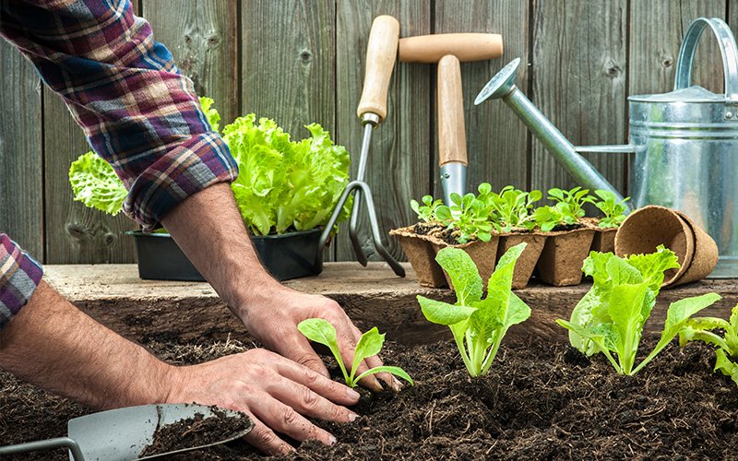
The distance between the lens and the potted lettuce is 1.61 meters.
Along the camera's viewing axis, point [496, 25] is 1.82 meters out.
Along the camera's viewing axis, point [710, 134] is 1.61 meters out.
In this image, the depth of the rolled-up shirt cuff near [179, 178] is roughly 1.33 meters.
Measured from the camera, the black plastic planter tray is 1.62 meters away.
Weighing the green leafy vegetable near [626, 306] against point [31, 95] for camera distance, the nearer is the green leafy vegetable near [626, 306].
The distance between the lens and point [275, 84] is 1.82 meters.
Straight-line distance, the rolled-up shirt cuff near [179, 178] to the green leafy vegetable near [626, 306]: 0.46 meters.
